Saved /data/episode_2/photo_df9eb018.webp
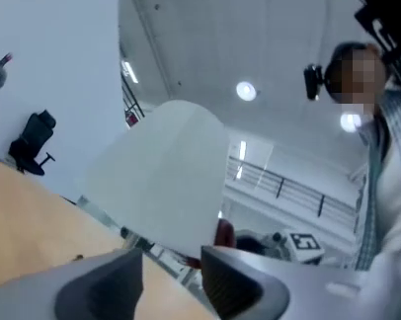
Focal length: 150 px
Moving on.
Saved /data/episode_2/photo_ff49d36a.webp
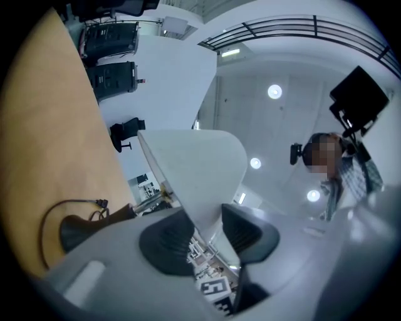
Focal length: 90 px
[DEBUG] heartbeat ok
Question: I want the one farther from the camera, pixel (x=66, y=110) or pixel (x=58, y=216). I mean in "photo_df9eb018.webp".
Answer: pixel (x=66, y=110)

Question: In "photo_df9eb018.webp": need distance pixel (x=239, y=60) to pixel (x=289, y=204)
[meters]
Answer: 4.30 meters

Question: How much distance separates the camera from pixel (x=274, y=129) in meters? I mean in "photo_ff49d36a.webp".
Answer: 3.63 meters

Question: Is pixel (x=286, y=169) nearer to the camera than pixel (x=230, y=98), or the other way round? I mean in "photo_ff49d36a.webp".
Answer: pixel (x=286, y=169)

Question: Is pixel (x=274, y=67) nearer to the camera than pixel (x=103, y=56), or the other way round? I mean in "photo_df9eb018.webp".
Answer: pixel (x=103, y=56)

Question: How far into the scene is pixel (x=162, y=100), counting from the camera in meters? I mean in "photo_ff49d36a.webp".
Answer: 2.08 meters

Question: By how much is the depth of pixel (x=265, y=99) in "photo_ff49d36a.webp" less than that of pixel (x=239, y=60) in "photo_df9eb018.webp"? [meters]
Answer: 0.80 meters

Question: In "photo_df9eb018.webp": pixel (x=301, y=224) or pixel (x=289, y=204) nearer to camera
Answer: pixel (x=301, y=224)

